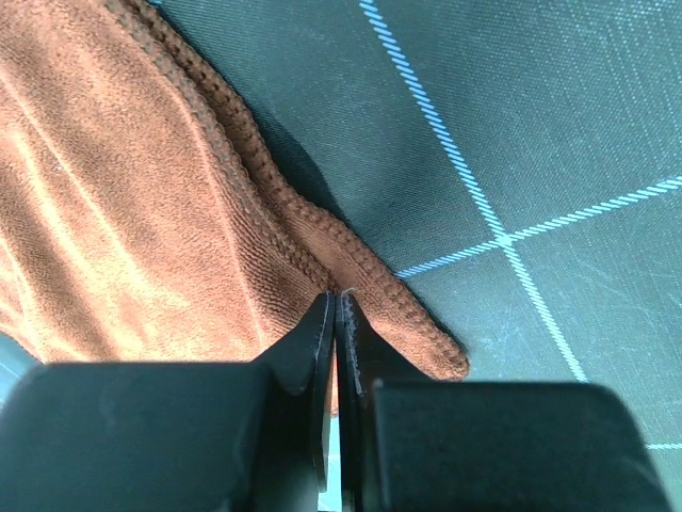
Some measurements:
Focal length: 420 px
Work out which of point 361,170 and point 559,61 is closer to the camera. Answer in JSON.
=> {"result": "point 559,61"}
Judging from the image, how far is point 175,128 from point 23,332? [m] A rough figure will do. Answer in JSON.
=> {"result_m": 0.23}
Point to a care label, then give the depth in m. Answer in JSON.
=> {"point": null, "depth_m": null}
